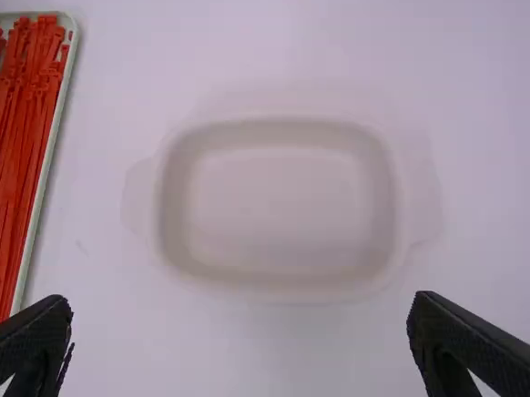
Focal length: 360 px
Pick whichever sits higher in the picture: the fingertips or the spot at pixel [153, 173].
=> In the picture, the spot at pixel [153, 173] appears higher than the fingertips.
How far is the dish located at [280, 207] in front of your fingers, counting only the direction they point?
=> Looking down the gripper's axis, the fingertips are behind the dish located at [280, 207] by 20cm.
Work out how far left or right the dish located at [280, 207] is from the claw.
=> The left/right displacement of the dish located at [280, 207] relative to the tool tip is 3cm to the right.
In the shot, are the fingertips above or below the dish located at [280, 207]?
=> The fingertips appear below the dish located at [280, 207] in the shot.
